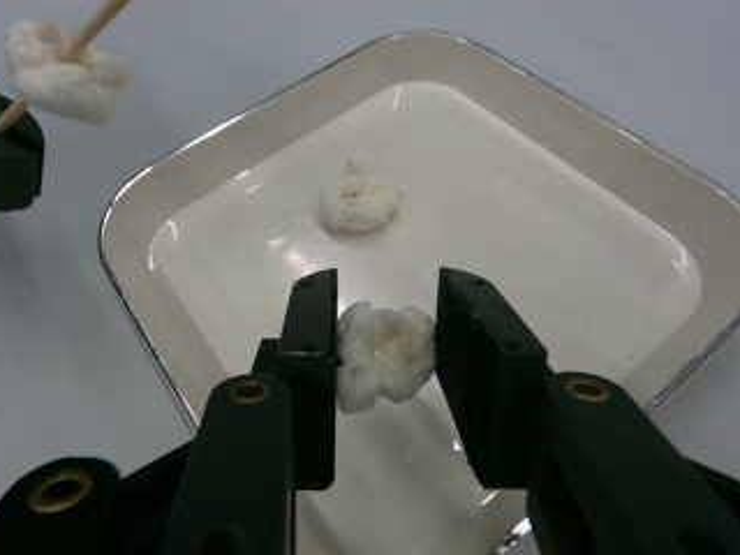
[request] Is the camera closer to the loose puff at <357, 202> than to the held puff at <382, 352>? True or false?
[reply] False
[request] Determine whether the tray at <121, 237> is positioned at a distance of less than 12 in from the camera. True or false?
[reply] True
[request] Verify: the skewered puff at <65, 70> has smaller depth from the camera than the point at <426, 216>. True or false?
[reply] True
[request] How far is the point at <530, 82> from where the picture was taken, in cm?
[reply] 17.2
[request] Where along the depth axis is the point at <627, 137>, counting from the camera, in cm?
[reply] 15.5
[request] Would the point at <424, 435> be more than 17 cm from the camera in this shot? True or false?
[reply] False
